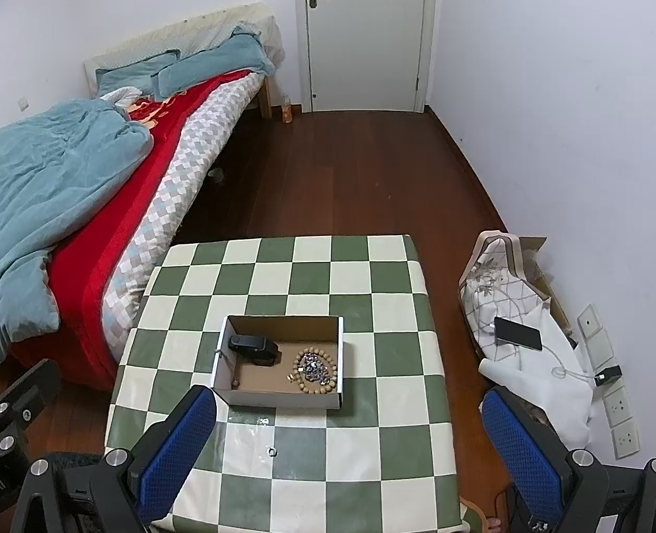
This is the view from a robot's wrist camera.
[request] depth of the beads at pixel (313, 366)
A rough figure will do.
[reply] Around 0.48 m.
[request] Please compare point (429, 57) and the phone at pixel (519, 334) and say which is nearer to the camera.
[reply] I'd say the phone at pixel (519, 334).
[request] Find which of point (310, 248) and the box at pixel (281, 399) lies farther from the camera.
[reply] Point (310, 248) is farther.
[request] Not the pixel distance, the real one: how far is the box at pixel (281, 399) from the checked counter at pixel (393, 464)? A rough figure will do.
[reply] 0.18 m or so.
